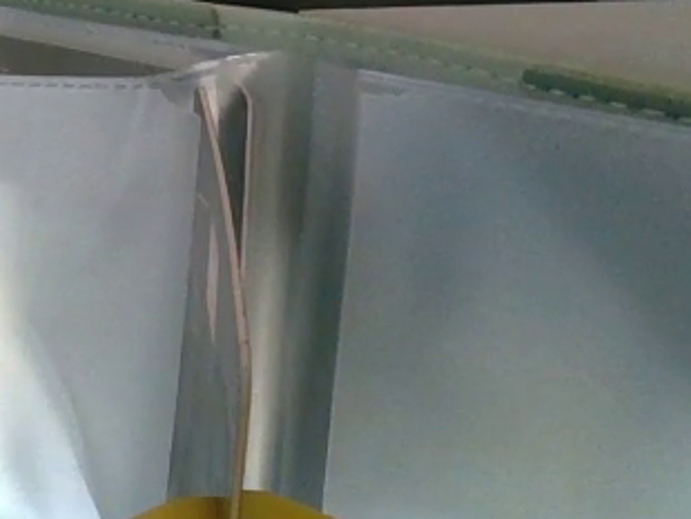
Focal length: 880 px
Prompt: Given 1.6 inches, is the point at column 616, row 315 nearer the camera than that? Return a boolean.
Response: False

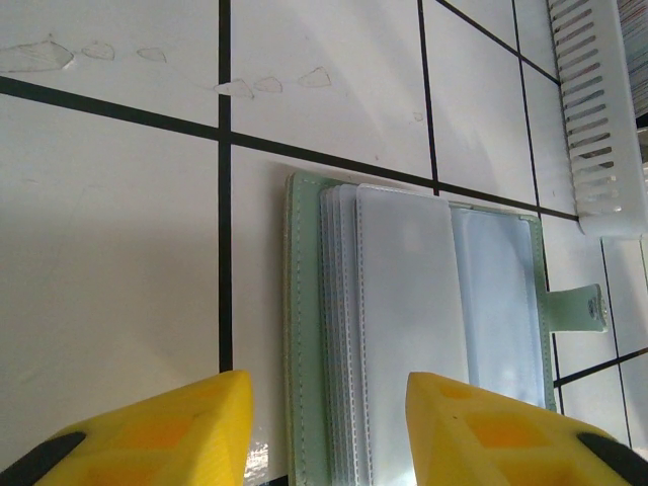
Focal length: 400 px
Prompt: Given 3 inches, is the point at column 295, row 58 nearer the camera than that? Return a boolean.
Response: False

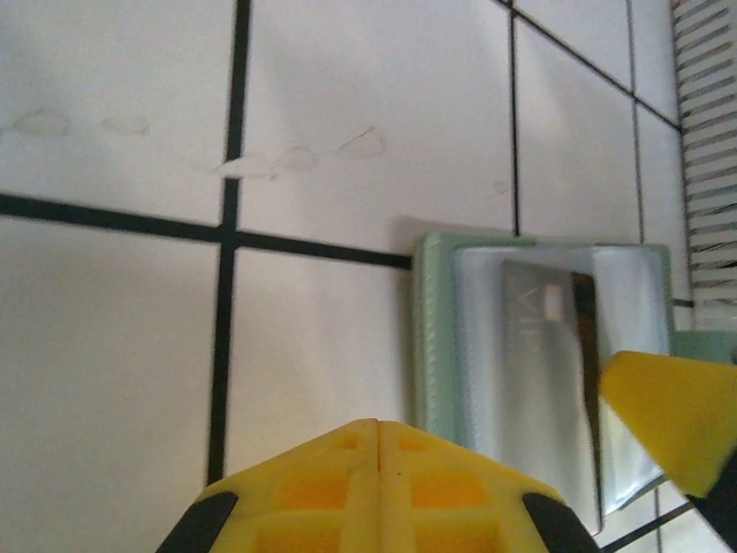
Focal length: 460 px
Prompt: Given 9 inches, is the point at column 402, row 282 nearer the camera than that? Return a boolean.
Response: True

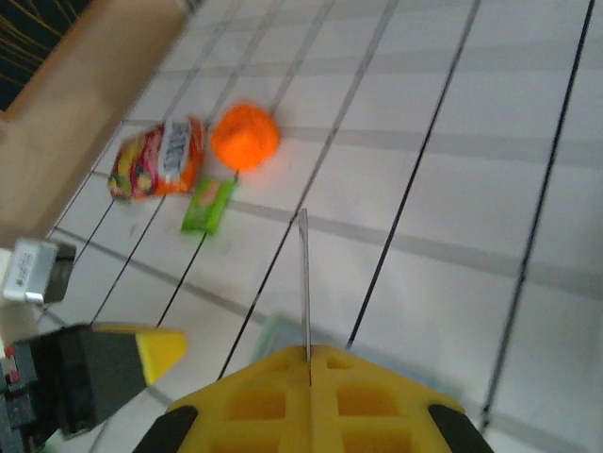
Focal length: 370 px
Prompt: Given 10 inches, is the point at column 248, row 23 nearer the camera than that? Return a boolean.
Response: False

